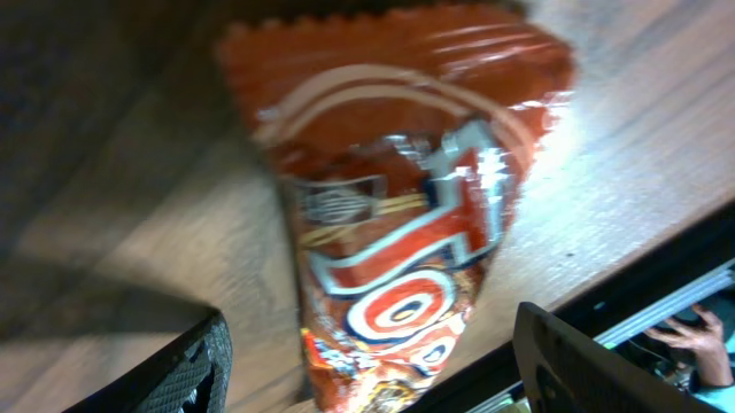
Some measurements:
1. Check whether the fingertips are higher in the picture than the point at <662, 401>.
yes
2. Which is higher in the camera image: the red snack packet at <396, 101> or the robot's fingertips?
the red snack packet at <396, 101>
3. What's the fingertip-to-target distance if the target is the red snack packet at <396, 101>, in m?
0.068
